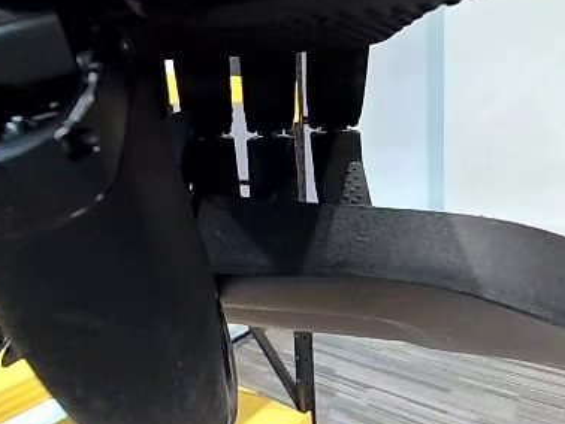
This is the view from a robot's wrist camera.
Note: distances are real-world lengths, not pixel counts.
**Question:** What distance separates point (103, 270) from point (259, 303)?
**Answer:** The distance is about 1.4 in.

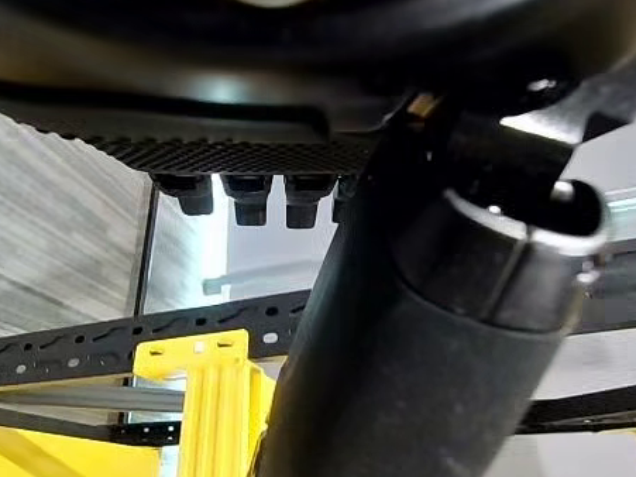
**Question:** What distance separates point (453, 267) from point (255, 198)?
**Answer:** The distance is about 3.6 in.

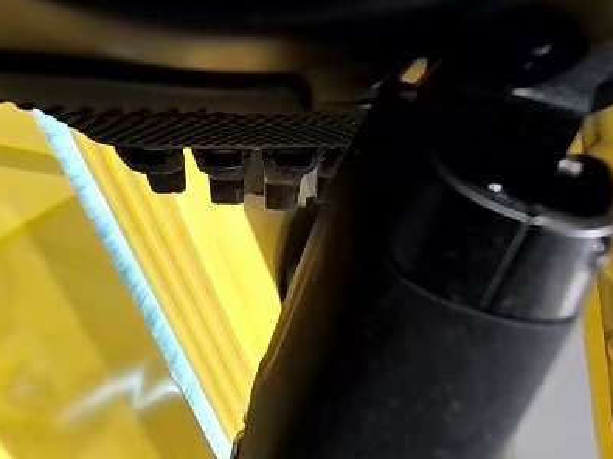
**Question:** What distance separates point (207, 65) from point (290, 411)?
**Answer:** The distance is about 2.5 in.

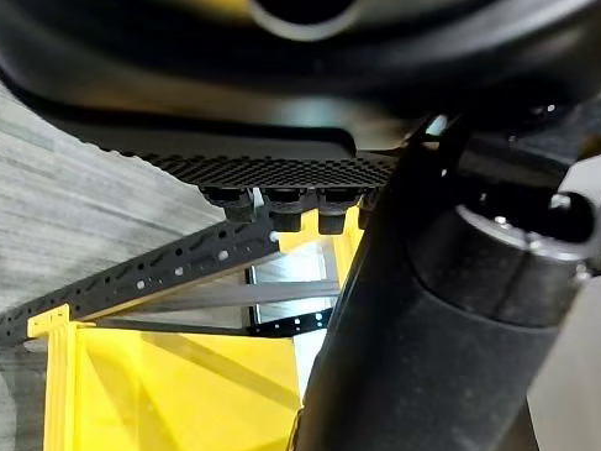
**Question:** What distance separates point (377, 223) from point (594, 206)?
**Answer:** The distance is about 1.5 in.

